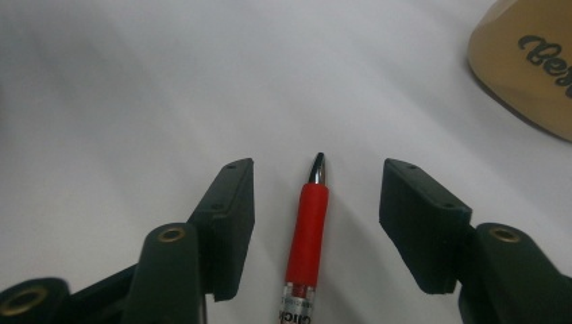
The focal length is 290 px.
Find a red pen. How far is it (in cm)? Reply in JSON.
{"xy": [297, 307], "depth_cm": 10.0}
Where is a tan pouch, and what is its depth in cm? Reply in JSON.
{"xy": [521, 37], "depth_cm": 12.0}
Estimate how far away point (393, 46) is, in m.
0.164
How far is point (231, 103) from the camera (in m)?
0.149
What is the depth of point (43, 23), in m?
0.172
